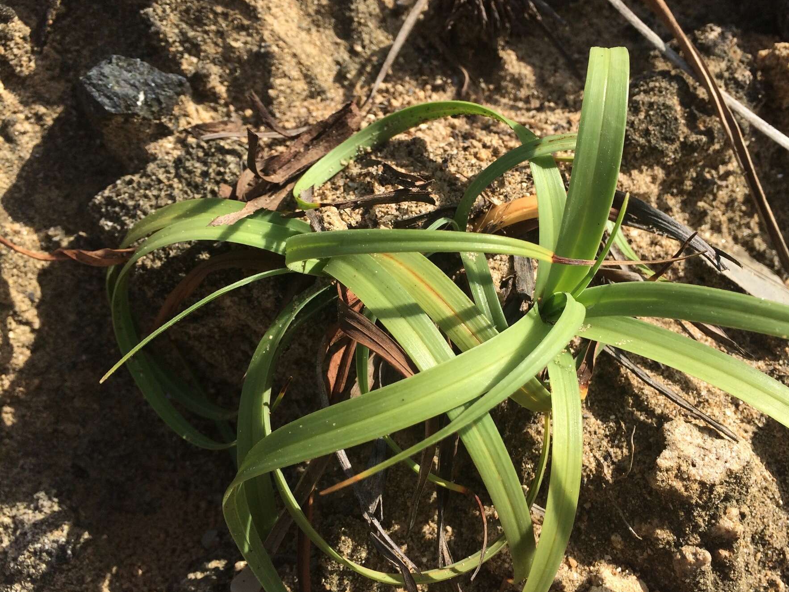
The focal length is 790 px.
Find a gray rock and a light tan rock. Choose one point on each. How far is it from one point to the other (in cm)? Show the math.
Gray rock: at (130, 104), depth ≈ 41.0 cm
Light tan rock: at (696, 461), depth ≈ 34.6 cm
Offset in the image plane ≈ 32.1 cm
Depth offset = 41.0 - 34.6 = 6.4 cm
Distance = √(offset in the image plane² + depth offset²) = √(32.1² + 6.4²) = 32.7 cm
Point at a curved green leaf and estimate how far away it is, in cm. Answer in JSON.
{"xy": [402, 243], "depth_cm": 30.0}
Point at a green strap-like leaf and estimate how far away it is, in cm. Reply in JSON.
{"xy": [432, 360], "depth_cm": 31.1}
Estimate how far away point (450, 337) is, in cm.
32.0
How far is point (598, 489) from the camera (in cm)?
35.6
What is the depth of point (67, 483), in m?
0.384
